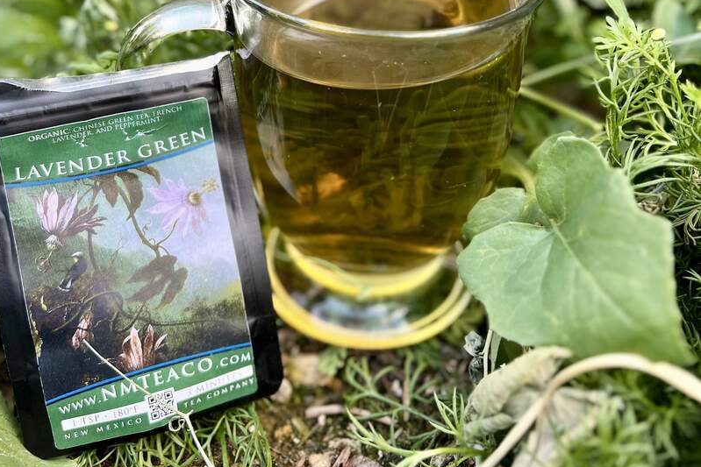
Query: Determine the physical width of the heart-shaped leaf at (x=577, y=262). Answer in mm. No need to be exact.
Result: Around 61 mm
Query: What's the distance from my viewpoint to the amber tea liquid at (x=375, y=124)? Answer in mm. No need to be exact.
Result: Around 327 mm
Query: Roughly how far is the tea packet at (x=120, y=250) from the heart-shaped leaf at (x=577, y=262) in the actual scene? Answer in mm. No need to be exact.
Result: Around 123 mm
